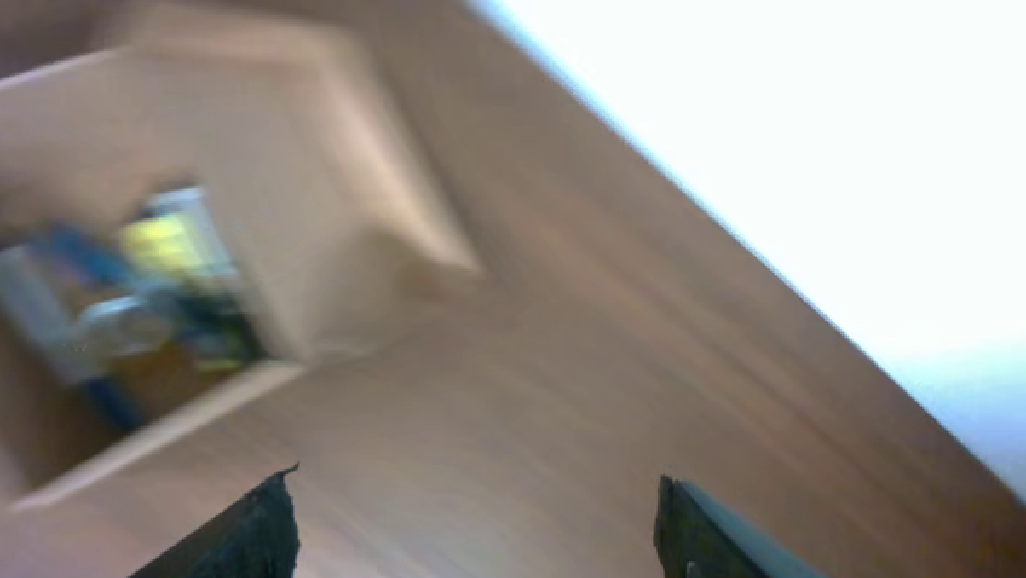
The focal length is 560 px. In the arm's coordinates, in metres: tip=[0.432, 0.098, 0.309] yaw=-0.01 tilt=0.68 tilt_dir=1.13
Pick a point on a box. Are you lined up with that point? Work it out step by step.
Box: at (230, 99)
Going straight down, the gripper lands at: (340, 430)
Error right in the image ≈ -0.090 m
Error up in the image ≈ 0.236 m
Image right, in the arm's axes = (cos(yaw), sin(yaw)) = (cos(-0.01), sin(-0.01)) = (1.000, -0.010)
Image up, in the arm's axes = (-sin(yaw), cos(yaw)) = (0.010, 1.000)
Move = error right × image right + error up × image up = -0.090 × (1.000, -0.010) + 0.236 × (0.010, 1.000) = (-0.088, 0.237) m
Goal = tip + move = (0.432, 0.098) + (-0.088, 0.237) = (0.344, 0.335) m
Length of the move = √((-0.088)² + 0.237²) = 0.253 m
Lined up (within 0.02 m)? 0.253 ≥ 0.02, so no
